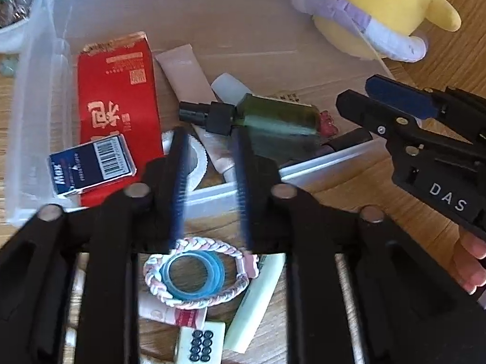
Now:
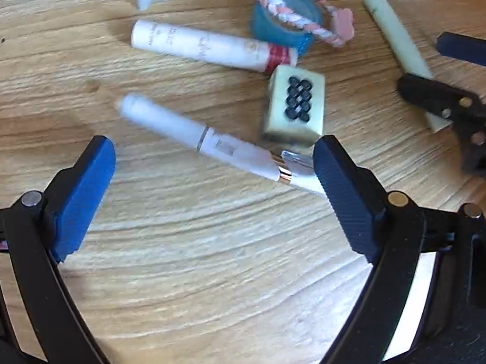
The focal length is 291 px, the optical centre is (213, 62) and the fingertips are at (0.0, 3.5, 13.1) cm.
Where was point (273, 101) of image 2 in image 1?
[179, 349]
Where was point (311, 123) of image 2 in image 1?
[211, 362]
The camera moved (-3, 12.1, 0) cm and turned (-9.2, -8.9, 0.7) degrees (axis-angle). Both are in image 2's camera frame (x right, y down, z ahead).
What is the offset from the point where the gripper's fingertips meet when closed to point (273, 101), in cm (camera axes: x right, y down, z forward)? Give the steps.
Same point in image 1: (179, 349)
Lens distortion: too large to triangulate
Depth by eye ≈ 12.4 cm
Right of the camera = (x - centre x) * depth / focal length = (273 - 213) * 12.4 / 291 = 2.6 cm
Down from the camera = (y - centre y) * depth / focal length = (101 - 62) * 12.4 / 291 = 1.7 cm
Offset = (right, down, depth) - fingertips = (2.6, 1.7, 12.4) - (0.0, 3.5, 13.1) = (2.6, -1.8, -0.7) cm
Would the fingertips close on that exact spot? no
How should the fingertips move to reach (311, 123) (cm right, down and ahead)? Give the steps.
Same point in image 1: (211, 362)
Lens distortion: too large to triangulate
Depth by eye ≈ 11.9 cm
Right of the camera ≈ 4.3 cm
Down from the camera ≈ 2.6 cm
Offset = (right, down, depth) - fingertips = (4.3, 2.6, 11.9) - (0.0, 3.5, 13.1) = (4.3, -0.9, -1.2) cm
Would the fingertips close on that exact spot? maybe
